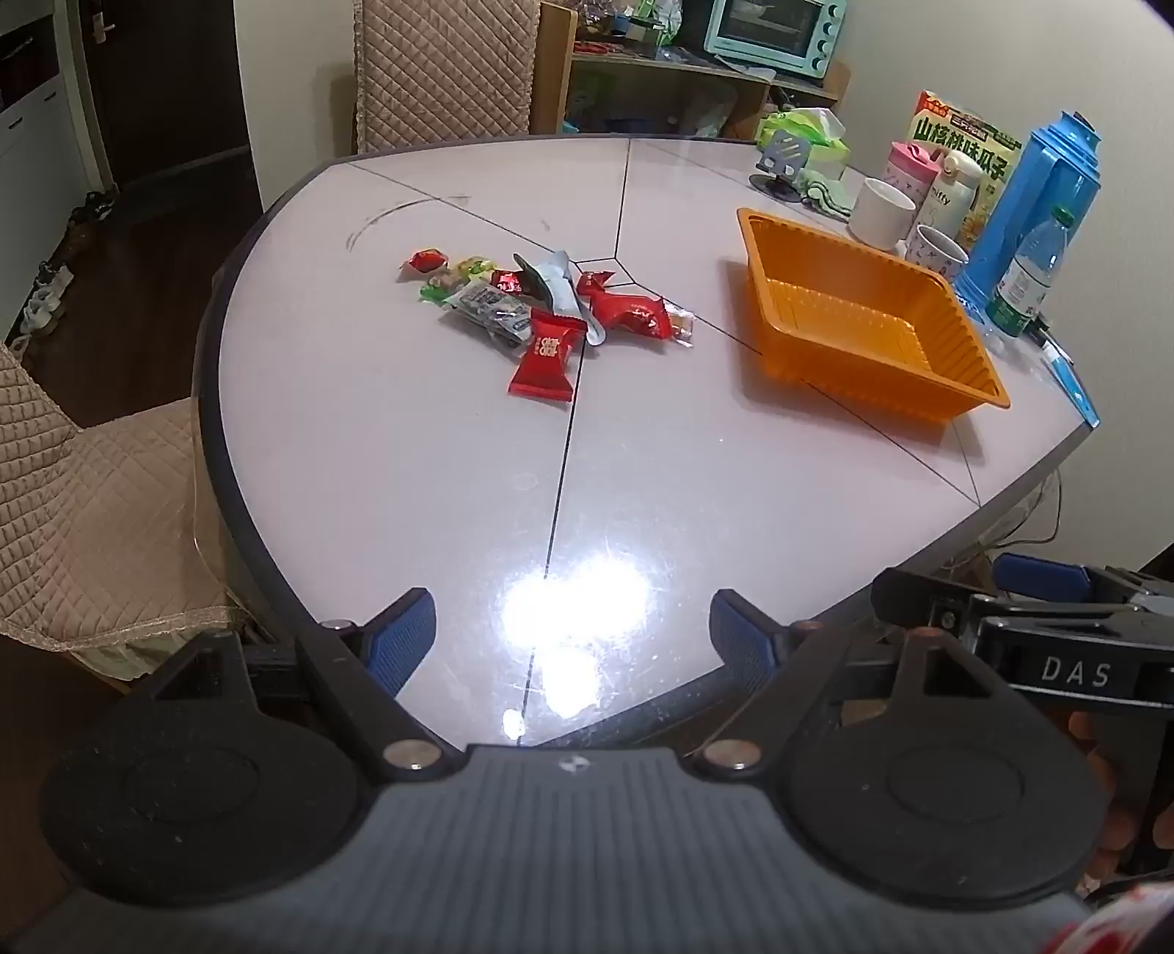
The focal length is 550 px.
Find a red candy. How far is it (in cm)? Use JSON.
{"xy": [637, 312], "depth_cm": 44.0}
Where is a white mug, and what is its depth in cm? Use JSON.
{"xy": [882, 216], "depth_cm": 62.3}
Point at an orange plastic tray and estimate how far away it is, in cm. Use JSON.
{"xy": [853, 319], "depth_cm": 53.7}
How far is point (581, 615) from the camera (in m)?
0.32
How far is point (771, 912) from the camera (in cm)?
3.5
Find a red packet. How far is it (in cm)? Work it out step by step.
Location: (540, 376)
Opposite edges: (539, 397), (560, 316)
Size in pixels = sqrt((560 - 539)^2 + (397 - 316)^2) = 84 px
Real size: about 6.5 cm
Depth = focal length * real size / size in pixels = 550 * 6.5 / 84 = 42.6 cm
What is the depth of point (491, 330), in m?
0.43
